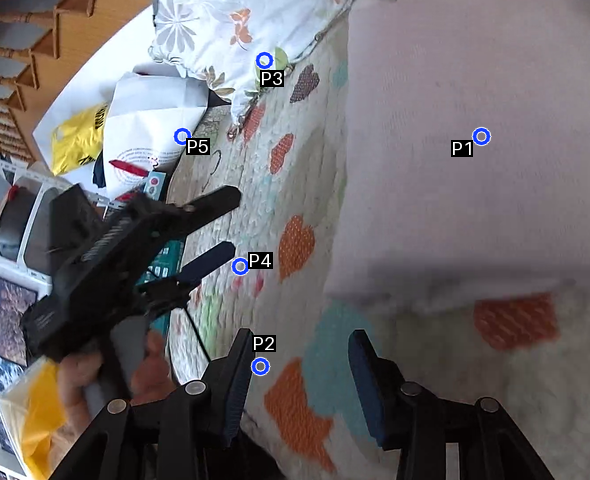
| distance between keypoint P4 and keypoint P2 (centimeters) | 13.8 |
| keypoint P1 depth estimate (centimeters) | 8.1 |
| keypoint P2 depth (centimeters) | 23.1 |
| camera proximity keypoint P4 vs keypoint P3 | keypoint P4 |
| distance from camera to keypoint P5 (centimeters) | 73.5 |
